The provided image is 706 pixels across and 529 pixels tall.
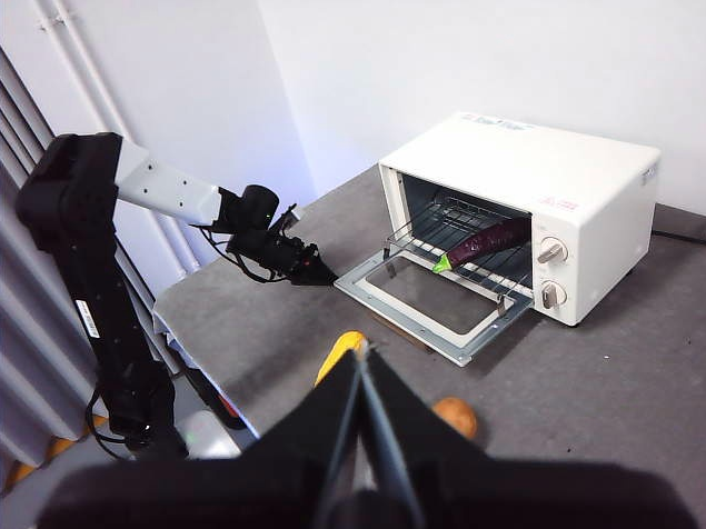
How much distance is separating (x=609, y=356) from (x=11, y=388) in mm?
1669

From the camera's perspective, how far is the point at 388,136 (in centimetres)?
134.1

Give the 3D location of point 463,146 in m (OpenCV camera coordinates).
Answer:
(0.175, -0.189, 0.796)

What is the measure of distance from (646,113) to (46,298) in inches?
63.19

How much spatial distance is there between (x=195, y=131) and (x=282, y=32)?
39.6 cm

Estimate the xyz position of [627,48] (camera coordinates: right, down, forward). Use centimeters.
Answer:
(42.3, -33.4, 76.7)

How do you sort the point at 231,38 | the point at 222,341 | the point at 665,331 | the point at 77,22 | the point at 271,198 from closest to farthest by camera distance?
the point at 665,331
the point at 271,198
the point at 222,341
the point at 77,22
the point at 231,38

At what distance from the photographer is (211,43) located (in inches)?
57.29

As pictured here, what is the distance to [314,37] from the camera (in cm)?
134.6

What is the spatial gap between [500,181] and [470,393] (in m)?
0.295

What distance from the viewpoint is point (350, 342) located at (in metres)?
0.751

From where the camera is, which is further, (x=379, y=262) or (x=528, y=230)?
(x=379, y=262)

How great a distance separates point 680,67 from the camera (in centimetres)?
72.7

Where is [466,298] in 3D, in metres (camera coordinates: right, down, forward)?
(0.186, 0.056, 0.819)

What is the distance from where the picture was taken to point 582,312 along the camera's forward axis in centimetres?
69.5

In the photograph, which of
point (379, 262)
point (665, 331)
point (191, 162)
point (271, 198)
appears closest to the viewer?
point (665, 331)

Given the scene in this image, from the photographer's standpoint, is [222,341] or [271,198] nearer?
[271,198]

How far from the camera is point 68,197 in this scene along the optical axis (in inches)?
20.71

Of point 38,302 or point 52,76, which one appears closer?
point 52,76

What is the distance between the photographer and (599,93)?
0.844m

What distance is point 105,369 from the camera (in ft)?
1.977

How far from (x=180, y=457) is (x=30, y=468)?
1.366m

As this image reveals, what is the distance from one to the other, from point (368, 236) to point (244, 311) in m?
0.288
